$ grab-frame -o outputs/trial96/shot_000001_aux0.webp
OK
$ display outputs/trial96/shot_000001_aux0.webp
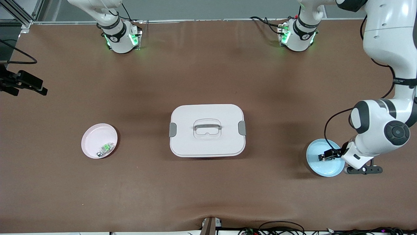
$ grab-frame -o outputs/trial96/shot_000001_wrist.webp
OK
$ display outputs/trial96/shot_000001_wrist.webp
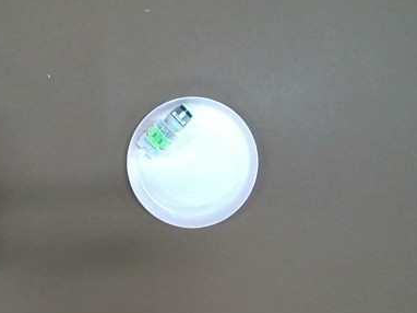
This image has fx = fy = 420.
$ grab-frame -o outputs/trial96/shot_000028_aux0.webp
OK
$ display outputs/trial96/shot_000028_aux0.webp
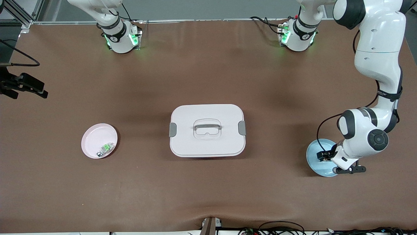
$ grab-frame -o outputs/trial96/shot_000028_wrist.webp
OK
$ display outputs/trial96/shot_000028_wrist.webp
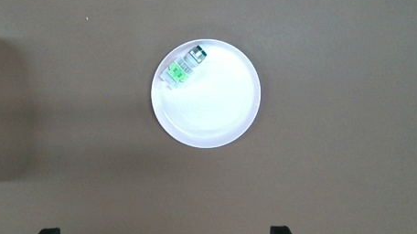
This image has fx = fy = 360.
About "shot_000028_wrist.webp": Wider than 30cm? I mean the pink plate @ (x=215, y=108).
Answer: no
